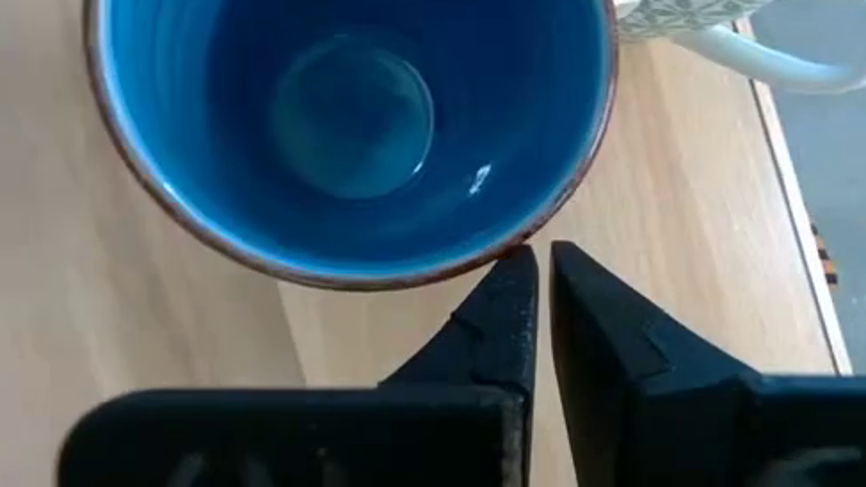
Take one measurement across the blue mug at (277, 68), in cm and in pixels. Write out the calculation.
Real size ≈ 8.0 cm
Endpoints: (89, 68), (614, 68)
Size in the image = 614 - 89 = 525 px
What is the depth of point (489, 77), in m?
0.132
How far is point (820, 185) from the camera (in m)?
1.279
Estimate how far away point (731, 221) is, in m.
0.226
